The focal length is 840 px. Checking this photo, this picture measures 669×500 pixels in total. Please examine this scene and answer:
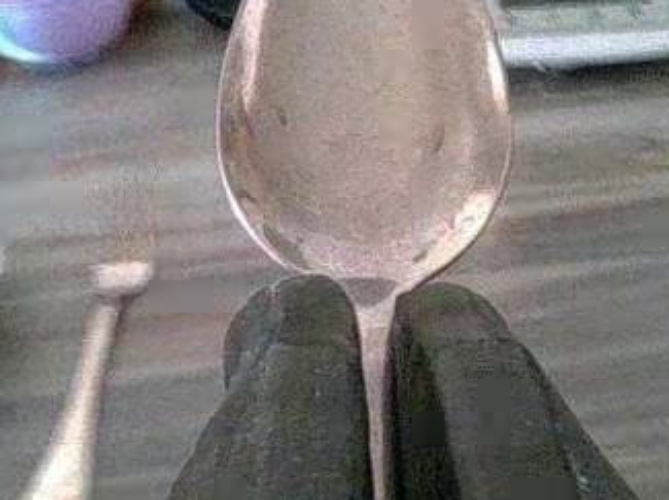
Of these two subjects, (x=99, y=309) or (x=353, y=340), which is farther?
(x=99, y=309)

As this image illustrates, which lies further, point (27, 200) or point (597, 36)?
point (597, 36)

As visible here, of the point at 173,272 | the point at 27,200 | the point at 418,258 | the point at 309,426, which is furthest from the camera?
the point at 27,200

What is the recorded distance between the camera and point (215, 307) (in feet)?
1.049

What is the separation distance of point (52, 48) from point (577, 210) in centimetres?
43.1

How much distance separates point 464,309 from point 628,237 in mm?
285

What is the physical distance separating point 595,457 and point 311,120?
0.243 feet

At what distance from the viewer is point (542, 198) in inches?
15.25

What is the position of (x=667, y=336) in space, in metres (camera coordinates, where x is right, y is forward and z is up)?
(0.112, 0.288, -0.029)

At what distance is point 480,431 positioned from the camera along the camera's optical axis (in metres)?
0.067

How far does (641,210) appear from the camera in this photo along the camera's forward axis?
0.371 m

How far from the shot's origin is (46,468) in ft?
0.806

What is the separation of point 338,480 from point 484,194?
0.069 m

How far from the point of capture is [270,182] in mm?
128

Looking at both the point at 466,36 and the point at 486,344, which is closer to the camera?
the point at 486,344

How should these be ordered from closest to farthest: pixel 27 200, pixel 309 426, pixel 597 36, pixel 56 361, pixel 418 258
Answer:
pixel 309 426
pixel 418 258
pixel 56 361
pixel 27 200
pixel 597 36

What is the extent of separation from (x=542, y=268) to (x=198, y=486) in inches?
11.21

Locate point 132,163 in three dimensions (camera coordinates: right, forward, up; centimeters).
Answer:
(-11.3, 46.1, 4.8)

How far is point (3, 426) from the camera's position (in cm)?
26.4

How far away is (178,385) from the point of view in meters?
0.279

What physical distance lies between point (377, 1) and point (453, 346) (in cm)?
7.0

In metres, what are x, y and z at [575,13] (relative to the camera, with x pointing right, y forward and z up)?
(0.142, 0.509, 0.141)

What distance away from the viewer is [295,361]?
0.243 ft
